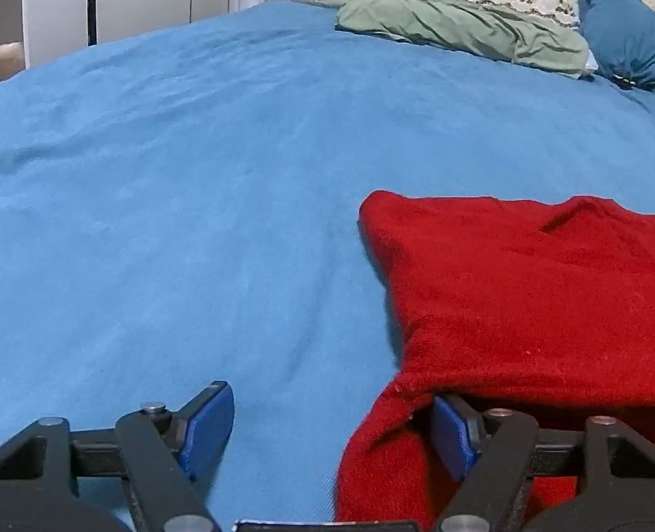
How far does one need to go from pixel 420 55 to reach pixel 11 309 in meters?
0.81

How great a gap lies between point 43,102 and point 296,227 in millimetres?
316

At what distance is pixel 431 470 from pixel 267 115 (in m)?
0.34

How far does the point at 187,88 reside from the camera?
1.433ft

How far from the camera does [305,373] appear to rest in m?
0.16

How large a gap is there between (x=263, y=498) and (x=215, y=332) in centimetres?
7.1

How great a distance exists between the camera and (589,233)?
10.62 inches

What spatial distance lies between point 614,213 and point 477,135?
0.552 feet

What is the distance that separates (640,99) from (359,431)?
3.836 feet

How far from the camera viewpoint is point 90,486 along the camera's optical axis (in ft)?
0.37

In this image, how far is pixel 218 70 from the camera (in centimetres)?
50.8

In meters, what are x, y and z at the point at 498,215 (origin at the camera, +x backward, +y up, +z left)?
(-0.254, 0.029, -0.097)

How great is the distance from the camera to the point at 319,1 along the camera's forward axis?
1.34 metres

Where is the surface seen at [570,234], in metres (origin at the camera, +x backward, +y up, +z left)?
(-0.261, 0.020, -0.149)

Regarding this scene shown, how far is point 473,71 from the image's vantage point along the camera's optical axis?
2.405 feet

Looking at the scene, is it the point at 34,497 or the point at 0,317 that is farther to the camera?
the point at 0,317

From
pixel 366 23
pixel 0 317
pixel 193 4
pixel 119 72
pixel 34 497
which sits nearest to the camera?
pixel 34 497

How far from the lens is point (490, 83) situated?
0.67 m

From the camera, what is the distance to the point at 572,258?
0.23m

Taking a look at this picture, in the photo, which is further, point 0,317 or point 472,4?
point 472,4

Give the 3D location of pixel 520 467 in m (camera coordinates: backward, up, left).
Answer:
(-0.076, -0.037, -0.036)

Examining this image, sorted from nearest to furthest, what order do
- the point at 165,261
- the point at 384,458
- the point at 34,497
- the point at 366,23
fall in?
the point at 34,497 → the point at 384,458 → the point at 165,261 → the point at 366,23

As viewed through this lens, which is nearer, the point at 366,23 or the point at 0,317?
the point at 0,317
